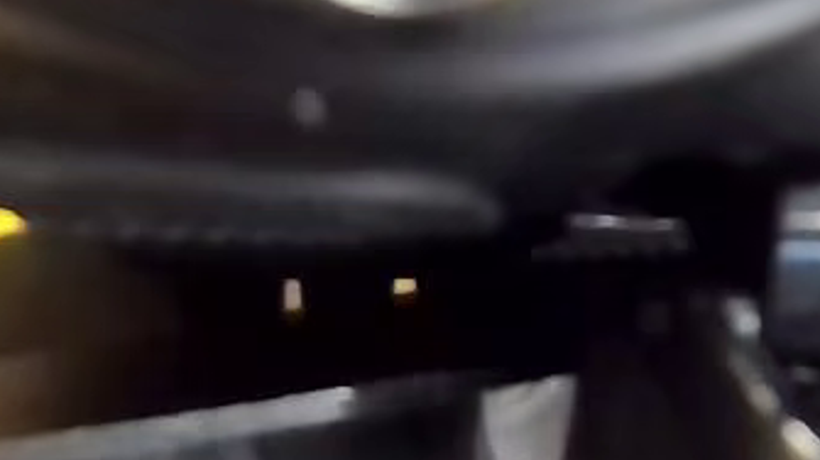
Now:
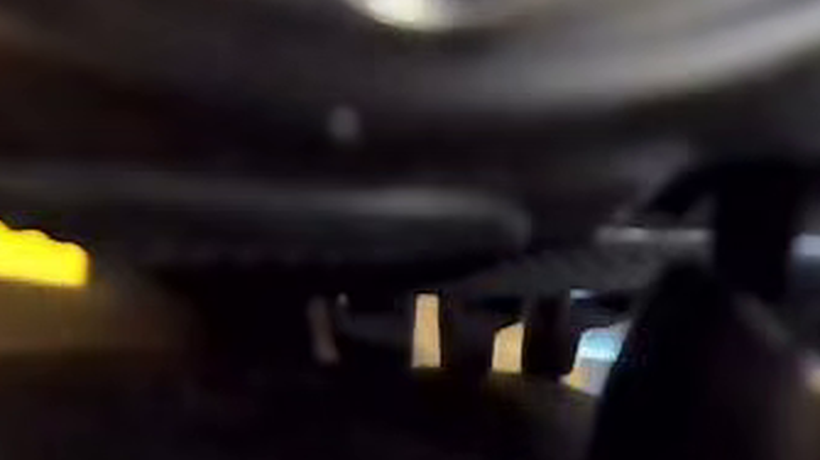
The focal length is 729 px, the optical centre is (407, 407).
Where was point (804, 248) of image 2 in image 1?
moved
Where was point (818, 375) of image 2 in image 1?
moved
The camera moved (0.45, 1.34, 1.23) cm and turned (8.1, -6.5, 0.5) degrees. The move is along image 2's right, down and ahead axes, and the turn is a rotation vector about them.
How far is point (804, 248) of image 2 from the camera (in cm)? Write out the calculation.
In image 1: it moved, so can't triangulate
Estimated depth ≈ 4.5 cm
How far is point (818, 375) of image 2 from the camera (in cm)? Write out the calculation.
In image 1: it moved, so can't triangulate
Estimated depth ≈ 3.8 cm
